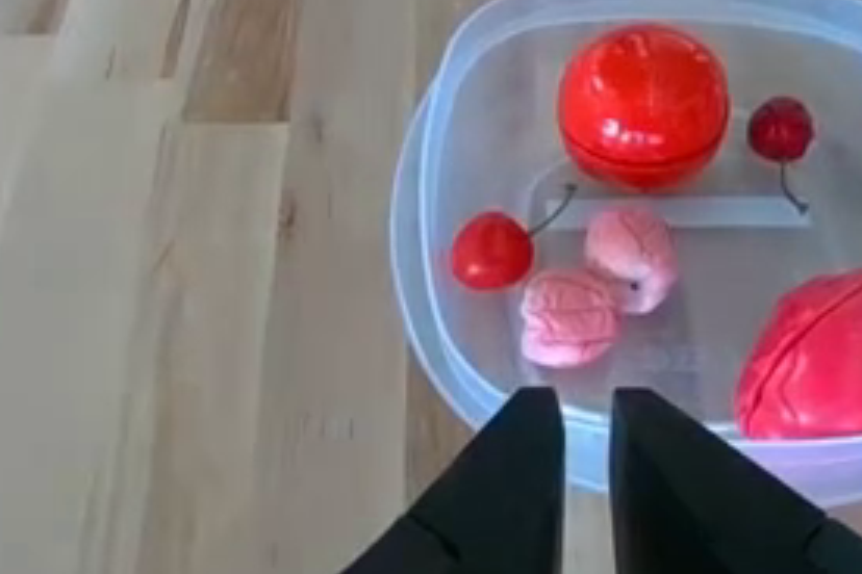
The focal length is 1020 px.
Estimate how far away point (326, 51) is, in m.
0.38
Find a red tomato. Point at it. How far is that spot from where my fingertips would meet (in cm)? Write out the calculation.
Where the fingertips would meet: pixel (604, 442), depth ~ 11.0 cm
Red tomato: pixel (641, 107), depth ~ 30.4 cm
Ahead = object depth - fingertip depth = 30.4 - 11.0 = 19.4 cm
Right of the fingertips ~ 2.9 cm
Down from the fingertips ~ -6.6 cm
Straight-line distance = sqrt(ahead**2 + right**2 + down**2) = sqrt(19.4**2 + 2.9**2 + (-6.6)**2) = 20.7 cm
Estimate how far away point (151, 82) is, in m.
0.37
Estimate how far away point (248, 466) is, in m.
0.29
